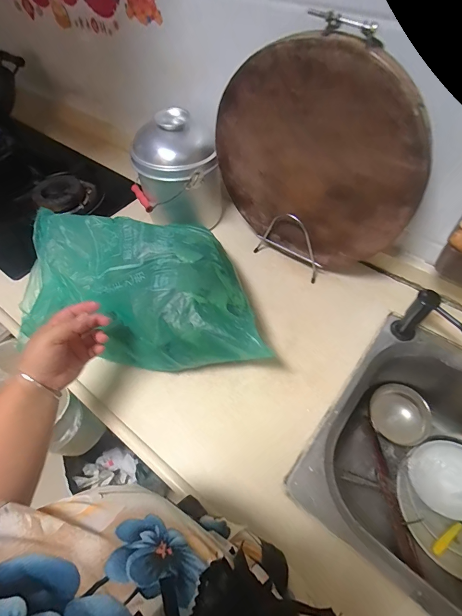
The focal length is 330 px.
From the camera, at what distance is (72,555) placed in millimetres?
222

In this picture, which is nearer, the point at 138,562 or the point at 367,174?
the point at 138,562

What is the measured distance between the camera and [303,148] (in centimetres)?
53.4

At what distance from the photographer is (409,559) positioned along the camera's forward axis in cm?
56.9

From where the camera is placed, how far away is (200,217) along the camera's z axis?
2.595ft

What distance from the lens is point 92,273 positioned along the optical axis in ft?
2.082

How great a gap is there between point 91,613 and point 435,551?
23.94 inches

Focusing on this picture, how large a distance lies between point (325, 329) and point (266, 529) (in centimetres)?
35.3

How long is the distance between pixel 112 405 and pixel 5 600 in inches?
15.91

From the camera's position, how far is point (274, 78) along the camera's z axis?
1.637ft

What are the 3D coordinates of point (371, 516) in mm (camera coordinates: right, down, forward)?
(259, 383, 606)

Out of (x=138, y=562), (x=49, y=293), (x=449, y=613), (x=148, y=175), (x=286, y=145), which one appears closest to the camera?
(x=138, y=562)

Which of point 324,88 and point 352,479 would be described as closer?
point 324,88

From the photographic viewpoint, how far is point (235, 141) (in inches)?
24.12

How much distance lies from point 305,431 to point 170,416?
0.728 ft

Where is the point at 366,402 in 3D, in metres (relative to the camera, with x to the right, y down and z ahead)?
(0.292, 0.204, 0.712)

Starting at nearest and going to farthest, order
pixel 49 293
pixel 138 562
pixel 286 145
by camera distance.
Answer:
pixel 138 562
pixel 286 145
pixel 49 293

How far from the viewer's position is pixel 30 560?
21.0 centimetres

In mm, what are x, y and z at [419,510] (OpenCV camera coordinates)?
(345, 369, 603)

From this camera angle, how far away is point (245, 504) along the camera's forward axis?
19.02 inches

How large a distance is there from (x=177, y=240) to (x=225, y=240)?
23.2 cm

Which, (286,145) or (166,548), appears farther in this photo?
(286,145)

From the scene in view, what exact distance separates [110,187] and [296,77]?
71.5 cm
